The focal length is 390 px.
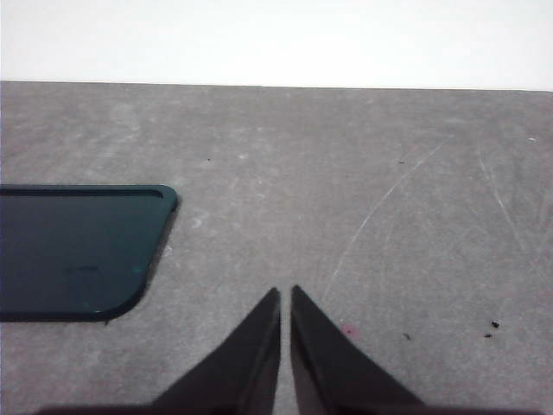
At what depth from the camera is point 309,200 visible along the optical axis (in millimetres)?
385

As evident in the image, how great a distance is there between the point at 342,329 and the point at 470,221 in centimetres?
18.2

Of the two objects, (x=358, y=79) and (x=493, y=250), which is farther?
(x=358, y=79)

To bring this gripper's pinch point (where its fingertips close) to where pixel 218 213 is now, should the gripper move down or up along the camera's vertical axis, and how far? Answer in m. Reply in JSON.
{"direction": "up", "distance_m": 0.023}

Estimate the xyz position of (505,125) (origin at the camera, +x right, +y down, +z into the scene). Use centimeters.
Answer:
(31.8, -11.5, 56.0)

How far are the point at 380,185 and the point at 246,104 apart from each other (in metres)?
0.292

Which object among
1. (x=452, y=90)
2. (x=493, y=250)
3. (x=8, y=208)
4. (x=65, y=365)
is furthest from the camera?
(x=452, y=90)

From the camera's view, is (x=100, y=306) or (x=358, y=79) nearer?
(x=100, y=306)

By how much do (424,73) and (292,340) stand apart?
0.676m

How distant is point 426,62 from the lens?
671 millimetres

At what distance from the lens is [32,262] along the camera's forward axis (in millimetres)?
296

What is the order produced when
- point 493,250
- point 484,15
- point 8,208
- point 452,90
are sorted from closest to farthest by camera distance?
point 493,250 → point 8,208 → point 484,15 → point 452,90

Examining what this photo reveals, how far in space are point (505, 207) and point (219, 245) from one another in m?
0.276

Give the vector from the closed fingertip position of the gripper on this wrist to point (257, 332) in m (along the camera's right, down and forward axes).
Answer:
(-0.007, 0.000, -0.032)

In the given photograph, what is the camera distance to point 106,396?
0.214 meters

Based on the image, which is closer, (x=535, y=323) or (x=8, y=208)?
(x=535, y=323)

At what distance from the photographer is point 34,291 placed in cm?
27.1

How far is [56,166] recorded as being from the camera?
1.408 ft

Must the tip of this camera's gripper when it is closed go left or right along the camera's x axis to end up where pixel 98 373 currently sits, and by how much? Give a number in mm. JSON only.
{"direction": "left", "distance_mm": 108}

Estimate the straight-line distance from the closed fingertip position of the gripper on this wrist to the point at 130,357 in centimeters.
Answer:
15.6

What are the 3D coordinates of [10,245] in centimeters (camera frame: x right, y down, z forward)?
(-21.7, 3.2, 31.2)

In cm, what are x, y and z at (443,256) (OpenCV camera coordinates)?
(13.0, 4.1, 31.8)

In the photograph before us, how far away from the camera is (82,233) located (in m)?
0.327

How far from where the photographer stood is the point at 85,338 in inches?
9.62

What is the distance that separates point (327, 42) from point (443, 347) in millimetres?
547

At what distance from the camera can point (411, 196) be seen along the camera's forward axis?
0.394m

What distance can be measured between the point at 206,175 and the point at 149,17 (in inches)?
14.57
